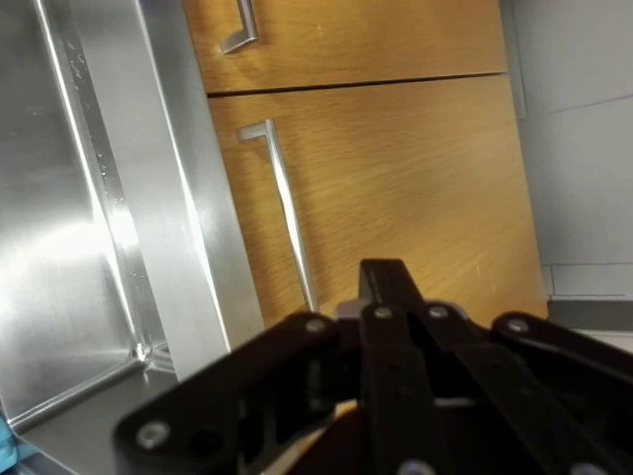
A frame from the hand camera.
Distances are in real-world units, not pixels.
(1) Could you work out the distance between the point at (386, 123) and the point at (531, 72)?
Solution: 51.6 cm
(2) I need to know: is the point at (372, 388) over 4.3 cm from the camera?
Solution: yes
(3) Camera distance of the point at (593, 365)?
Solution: 10.7 cm
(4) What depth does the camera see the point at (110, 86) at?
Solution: 31.1 cm
